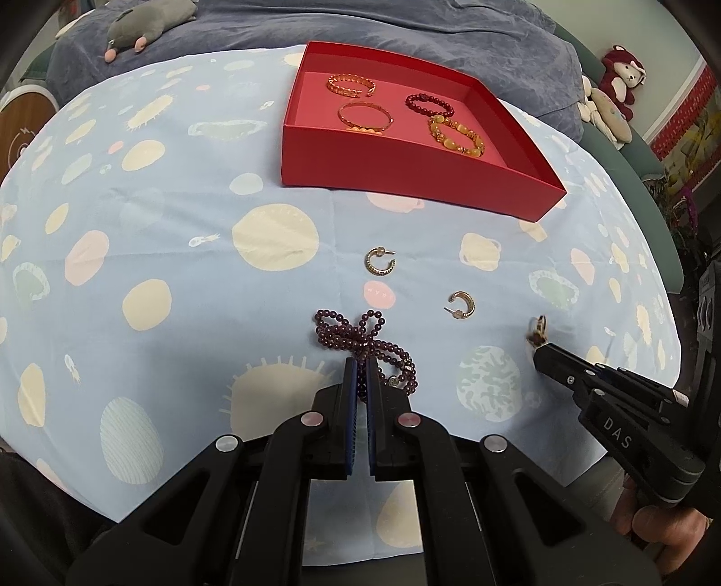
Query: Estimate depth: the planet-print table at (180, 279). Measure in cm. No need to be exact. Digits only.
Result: 14
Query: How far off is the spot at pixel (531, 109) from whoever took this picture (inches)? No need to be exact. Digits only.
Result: 29
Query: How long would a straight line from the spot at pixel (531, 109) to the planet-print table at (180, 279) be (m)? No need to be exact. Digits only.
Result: 1.21
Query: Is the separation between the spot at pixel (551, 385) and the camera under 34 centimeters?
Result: yes
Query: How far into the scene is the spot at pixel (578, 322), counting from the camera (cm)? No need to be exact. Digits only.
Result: 19
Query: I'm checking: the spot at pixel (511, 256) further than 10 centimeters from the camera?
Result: yes
